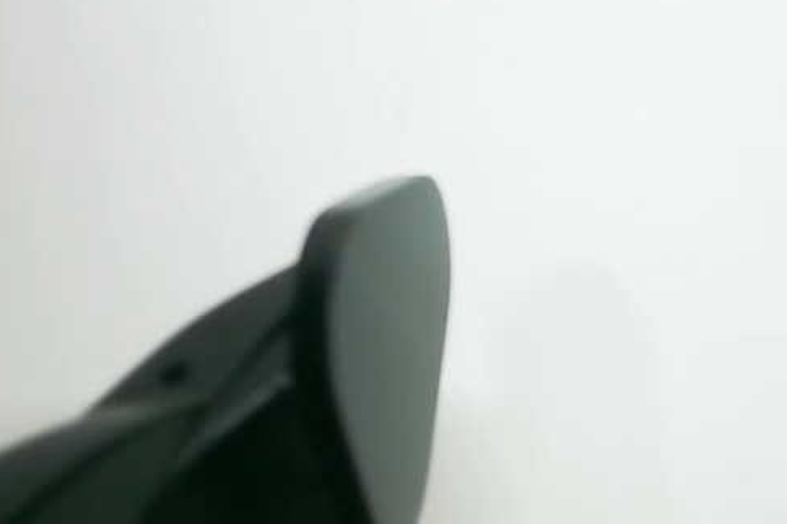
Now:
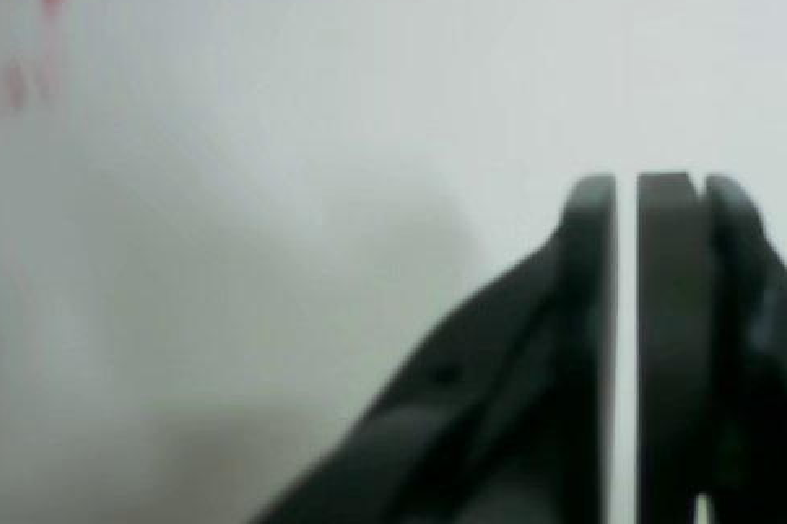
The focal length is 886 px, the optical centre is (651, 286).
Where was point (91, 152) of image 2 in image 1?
out of view
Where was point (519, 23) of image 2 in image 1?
out of view
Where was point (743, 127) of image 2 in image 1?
out of view
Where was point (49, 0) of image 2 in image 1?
out of view
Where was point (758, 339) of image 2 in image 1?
on the gripper
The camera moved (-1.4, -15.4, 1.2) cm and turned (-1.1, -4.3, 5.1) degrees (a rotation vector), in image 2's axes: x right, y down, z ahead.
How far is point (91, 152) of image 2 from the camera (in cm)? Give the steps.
Match in image 1: out of view, so can't triangulate
Depth by eye: about 26.7 cm
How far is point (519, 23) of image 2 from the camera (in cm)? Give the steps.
Match in image 1: out of view, so can't triangulate
Depth by eye: about 23.5 cm
